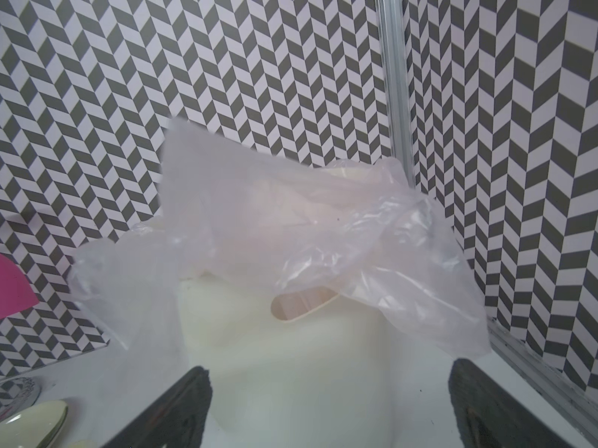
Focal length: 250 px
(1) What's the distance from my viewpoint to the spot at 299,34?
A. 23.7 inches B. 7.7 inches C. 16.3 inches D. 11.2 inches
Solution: C
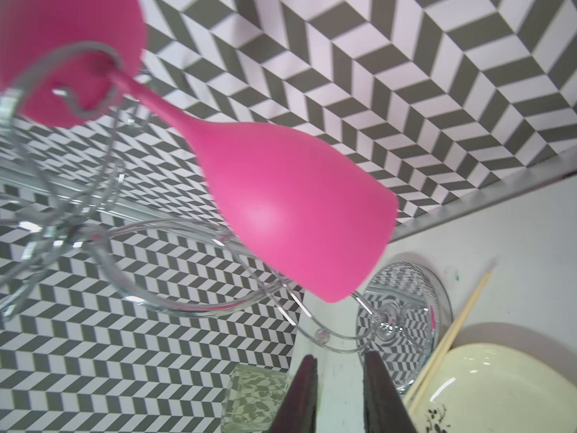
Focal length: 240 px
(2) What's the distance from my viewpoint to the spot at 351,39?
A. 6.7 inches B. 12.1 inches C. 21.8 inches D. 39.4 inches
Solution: A
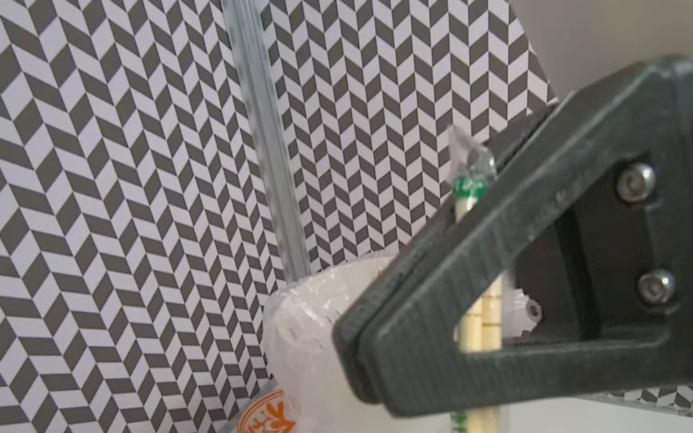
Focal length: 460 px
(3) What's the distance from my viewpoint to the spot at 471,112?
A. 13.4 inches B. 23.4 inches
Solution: B
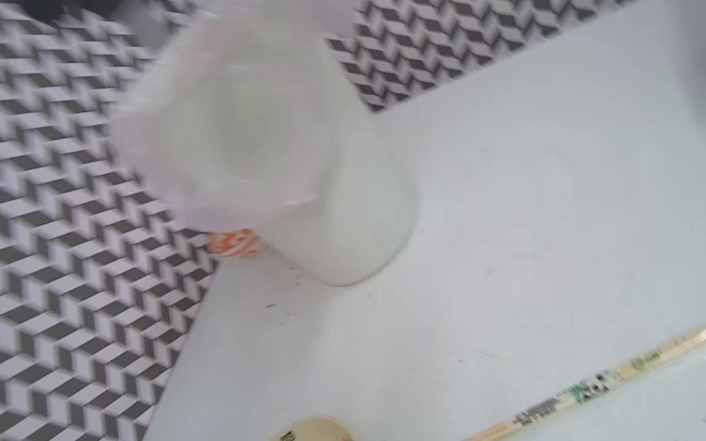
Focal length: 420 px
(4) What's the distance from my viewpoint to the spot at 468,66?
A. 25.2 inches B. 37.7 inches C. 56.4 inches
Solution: A
